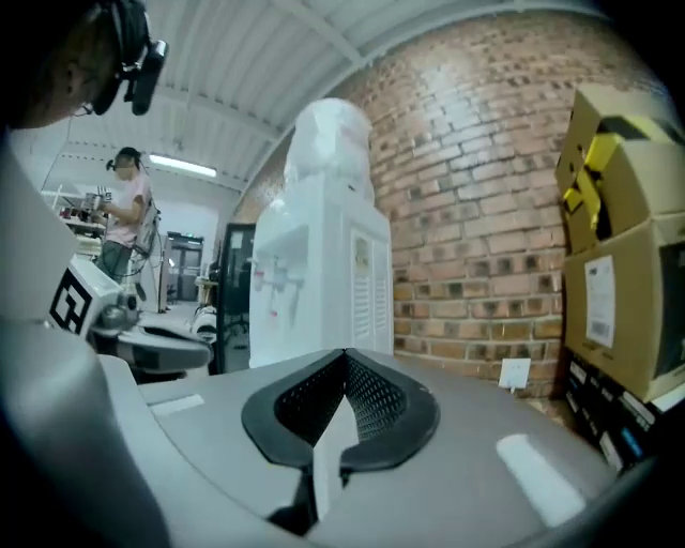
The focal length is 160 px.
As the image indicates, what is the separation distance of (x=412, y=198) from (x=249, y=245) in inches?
36.51

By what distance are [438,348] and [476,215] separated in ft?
1.436

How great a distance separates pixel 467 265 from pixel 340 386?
0.503 metres

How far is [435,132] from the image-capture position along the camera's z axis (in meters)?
0.488

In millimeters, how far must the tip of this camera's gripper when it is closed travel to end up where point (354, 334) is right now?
195

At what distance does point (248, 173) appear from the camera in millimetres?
2799

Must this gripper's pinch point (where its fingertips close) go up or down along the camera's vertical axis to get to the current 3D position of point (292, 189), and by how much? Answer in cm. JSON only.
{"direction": "up", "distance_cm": 21.7}

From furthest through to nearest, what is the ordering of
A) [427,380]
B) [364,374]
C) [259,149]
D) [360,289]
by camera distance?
[259,149] > [360,289] > [364,374] > [427,380]

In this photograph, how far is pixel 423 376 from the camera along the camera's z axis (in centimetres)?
6.5

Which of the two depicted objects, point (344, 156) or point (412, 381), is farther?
point (344, 156)

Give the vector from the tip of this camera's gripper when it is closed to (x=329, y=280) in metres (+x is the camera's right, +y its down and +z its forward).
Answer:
(-0.017, -0.034, 0.143)

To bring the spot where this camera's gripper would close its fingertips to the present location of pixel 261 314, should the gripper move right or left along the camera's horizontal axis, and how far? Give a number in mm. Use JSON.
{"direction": "left", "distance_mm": 216}

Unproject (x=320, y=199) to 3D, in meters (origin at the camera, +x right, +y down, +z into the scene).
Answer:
(-0.040, -0.115, 0.254)

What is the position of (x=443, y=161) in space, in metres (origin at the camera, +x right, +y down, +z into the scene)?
(0.364, -0.397, 0.474)

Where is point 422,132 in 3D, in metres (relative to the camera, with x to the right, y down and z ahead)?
(0.330, -0.582, 0.525)

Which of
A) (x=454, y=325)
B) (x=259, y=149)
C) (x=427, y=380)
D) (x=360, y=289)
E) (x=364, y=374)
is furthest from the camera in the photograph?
(x=259, y=149)

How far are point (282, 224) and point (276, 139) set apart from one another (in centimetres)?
256.2

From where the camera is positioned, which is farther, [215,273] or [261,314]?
[215,273]

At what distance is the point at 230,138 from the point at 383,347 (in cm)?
328.7

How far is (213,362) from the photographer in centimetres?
77.1

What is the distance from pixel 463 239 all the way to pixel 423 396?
1.736 feet

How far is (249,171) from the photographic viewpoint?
8.988 ft

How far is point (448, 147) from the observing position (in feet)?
1.496

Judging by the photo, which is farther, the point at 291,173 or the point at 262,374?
the point at 291,173

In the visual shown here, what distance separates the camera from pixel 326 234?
254 millimetres

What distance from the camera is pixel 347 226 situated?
0.295 m

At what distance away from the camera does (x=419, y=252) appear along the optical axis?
1.736 ft
